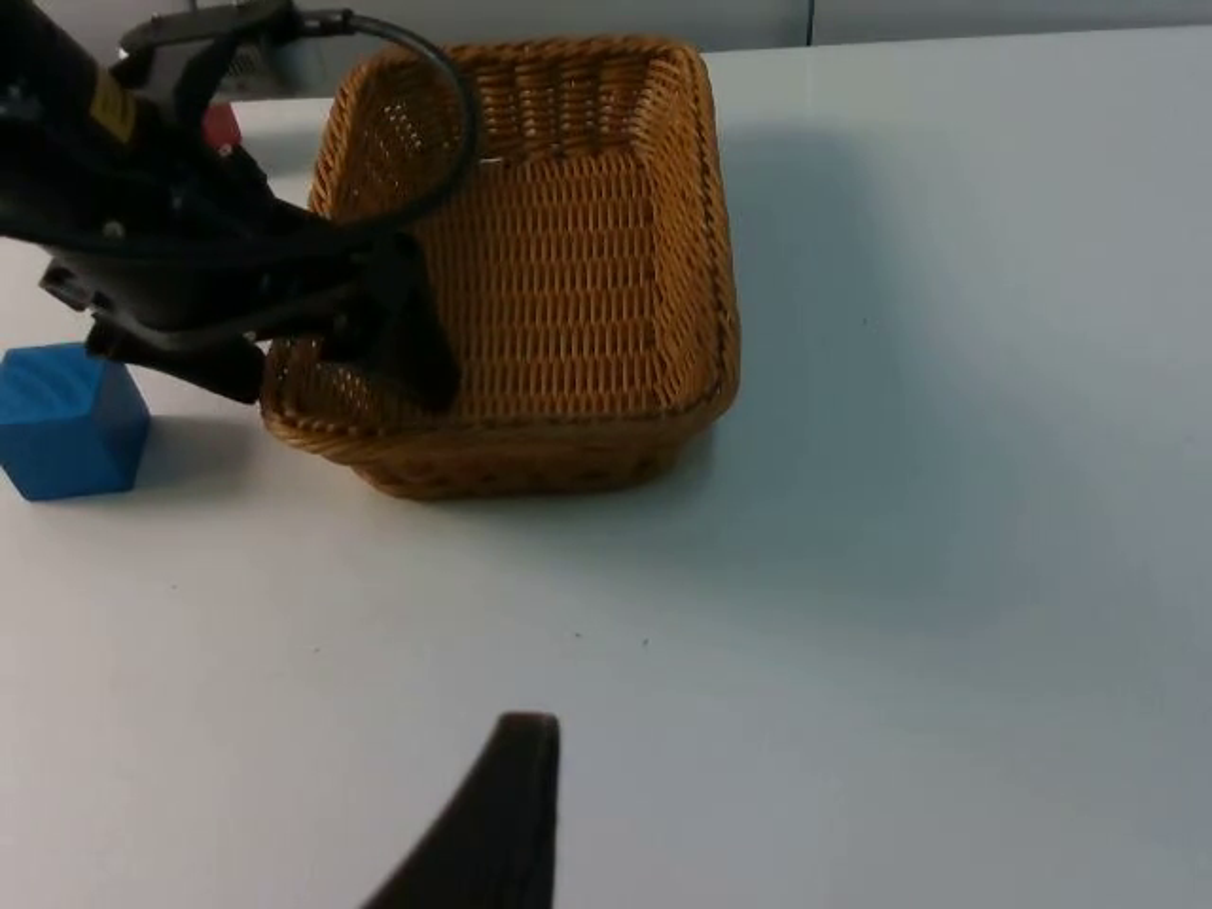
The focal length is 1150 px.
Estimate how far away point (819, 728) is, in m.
0.433
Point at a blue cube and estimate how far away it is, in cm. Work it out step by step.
Location: (69, 421)
Opposite edges: (75, 343), (75, 497)
Apparent size = 497 - 343 = 154 px
True size ≈ 7.0 cm
Depth = focal length * true size / apparent size = 1150 * 7.0 / 154 = 52.3 cm
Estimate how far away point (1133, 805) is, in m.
0.405
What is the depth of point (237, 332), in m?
0.391
